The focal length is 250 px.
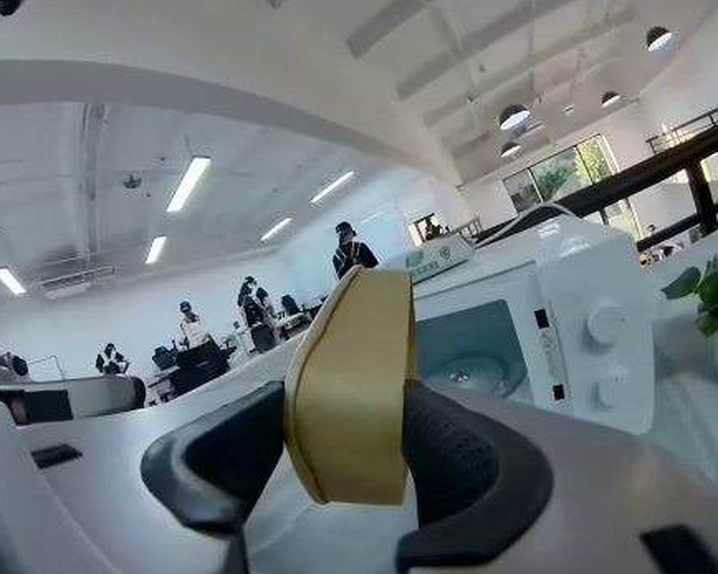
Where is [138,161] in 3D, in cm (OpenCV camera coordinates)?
(-308.7, -168.5, 249.9)

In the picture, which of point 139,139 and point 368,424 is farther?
point 139,139

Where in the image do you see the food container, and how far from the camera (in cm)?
(353,387), 9.4 cm

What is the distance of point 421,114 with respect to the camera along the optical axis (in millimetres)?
4325

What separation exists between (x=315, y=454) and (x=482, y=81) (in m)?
5.94

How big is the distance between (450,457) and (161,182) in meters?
4.80

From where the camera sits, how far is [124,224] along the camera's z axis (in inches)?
137.53

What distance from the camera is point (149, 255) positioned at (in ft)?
12.71

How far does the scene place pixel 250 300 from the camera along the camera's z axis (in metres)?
3.45

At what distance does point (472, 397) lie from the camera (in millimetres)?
76

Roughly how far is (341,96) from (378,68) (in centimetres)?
178.2

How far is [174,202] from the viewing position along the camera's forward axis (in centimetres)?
271.6

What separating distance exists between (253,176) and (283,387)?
5.20 m

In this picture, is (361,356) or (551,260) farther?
(551,260)

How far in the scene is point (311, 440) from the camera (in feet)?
0.30

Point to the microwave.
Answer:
(598, 321)

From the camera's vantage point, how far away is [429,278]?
407 mm

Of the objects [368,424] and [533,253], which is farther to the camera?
[533,253]

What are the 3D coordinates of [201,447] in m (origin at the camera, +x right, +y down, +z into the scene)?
(-0.043, 0.046, 0.057)
